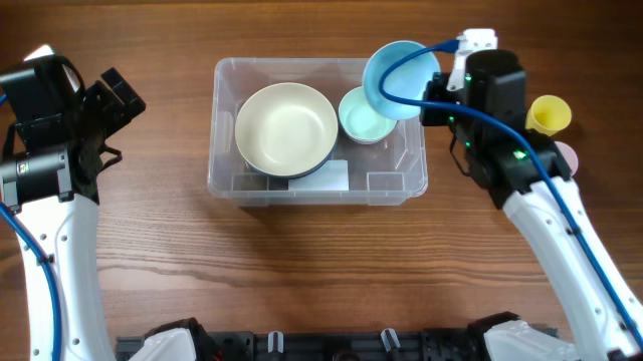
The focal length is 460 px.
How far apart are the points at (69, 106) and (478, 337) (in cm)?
63.9
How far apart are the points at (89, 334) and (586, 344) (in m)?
0.450
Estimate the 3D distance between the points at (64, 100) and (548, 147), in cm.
52.1
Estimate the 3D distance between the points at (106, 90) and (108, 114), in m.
0.032
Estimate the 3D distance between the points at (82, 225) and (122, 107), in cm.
21.7
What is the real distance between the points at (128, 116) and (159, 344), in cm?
30.7
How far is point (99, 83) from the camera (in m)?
0.584
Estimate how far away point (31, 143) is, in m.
0.479
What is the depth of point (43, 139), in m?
0.479
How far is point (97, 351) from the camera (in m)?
0.403
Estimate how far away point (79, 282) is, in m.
0.414
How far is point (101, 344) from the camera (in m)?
0.415
